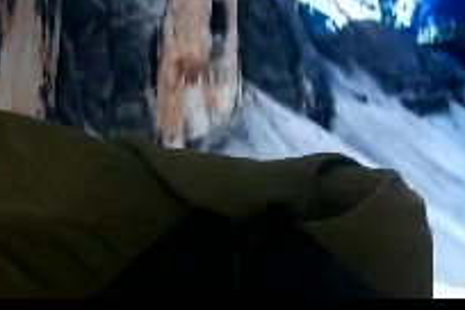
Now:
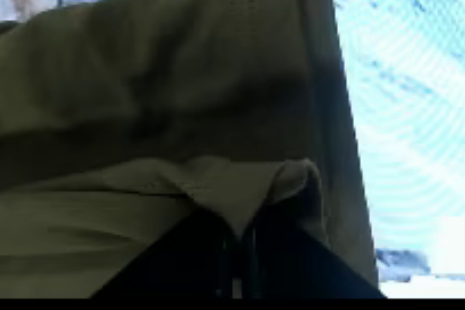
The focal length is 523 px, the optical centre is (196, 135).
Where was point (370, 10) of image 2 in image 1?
[427, 129]
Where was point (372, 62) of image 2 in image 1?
[428, 159]
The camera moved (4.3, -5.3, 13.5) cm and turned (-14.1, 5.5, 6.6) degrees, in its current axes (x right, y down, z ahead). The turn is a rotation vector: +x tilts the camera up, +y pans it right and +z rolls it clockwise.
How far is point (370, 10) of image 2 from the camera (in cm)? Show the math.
In image 1: (427, 129)
Lens distortion: small
Corrected for the turn = (427, 129) rotated by (14.1, -5.5, -6.6) degrees = (367, -24)
Disparity in y = -24 − 10 = -34 px
Pixels from centre = -24 − 135 = -159 px
Depth = (focal length × move down − pixels from centre × move ahead) / disparity = (523 × (-5.3) − (-159) × 13.5) / (-34) = (-2771.9 − (-2146.5)) / (-34) = -625.4 / (-34) = 18.4 cm
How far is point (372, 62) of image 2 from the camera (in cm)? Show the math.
In image 1: (428, 159)
Lens distortion: small
Corrected for the turn = (428, 159) rotated by (14.1, -5.5, -6.6) degrees = (369, 7)
Disparity in y = 7 − 62 = -55 px
Pixels from centre = 7 − 135 = -128 px
Depth = (focal length × move down − pixels from centre × move ahead) / disparity = (523 × (-5.3) − (-128) × 13.5) / (-55) = (-2771.9 − (-1728)) / (-55) = -1043.9 / (-55) = 19.0 cm
